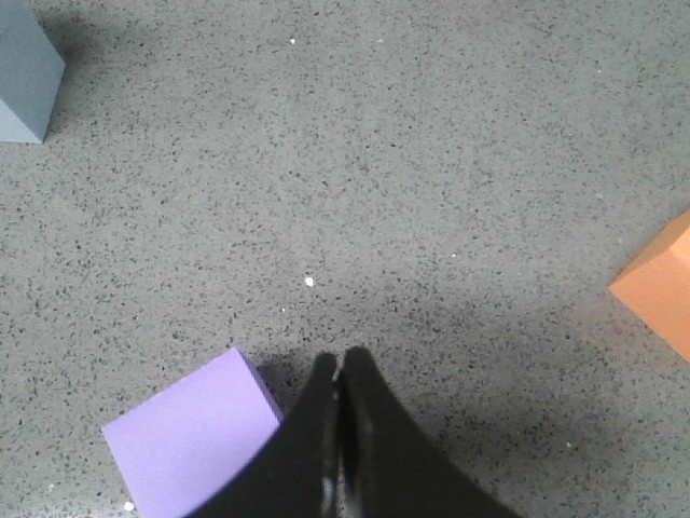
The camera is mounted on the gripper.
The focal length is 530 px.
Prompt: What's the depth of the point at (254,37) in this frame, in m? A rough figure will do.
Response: 0.36 meters

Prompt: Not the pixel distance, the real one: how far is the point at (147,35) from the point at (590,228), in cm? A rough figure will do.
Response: 31 centimeters

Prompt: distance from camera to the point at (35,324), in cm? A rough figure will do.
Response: 29 centimeters

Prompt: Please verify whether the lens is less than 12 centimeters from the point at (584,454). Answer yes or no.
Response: no

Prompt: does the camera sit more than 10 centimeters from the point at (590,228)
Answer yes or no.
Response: yes

